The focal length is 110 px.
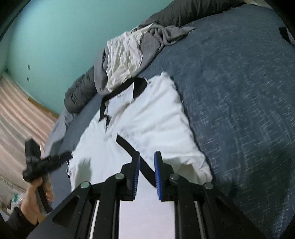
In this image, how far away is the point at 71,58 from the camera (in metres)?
0.880

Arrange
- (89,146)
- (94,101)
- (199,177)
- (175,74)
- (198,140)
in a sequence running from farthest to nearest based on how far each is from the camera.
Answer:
(94,101), (89,146), (175,74), (198,140), (199,177)

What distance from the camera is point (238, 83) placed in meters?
0.126

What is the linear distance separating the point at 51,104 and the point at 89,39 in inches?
52.55

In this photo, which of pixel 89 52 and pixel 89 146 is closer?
pixel 89 146

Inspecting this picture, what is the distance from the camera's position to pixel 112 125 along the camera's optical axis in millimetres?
304

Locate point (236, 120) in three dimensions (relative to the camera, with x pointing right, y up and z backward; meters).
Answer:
(0.113, 0.008, -0.111)

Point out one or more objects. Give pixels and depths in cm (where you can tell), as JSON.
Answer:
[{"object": "blue bedcover", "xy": [239, 91], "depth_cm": 12.2}, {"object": "black cuff band", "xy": [127, 145]}]

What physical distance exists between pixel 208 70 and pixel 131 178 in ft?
0.751

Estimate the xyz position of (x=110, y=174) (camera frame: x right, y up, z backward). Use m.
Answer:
(-0.076, -0.100, -0.212)

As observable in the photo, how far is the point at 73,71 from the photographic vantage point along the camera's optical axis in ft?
3.337

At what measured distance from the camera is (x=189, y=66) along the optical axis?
0.762 feet

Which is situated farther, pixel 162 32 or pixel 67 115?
pixel 67 115

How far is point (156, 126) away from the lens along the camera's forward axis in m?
0.194

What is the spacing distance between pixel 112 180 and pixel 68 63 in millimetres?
1440

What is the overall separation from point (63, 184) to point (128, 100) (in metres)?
0.552

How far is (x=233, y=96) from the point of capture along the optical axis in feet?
0.419

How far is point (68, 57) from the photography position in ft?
2.840
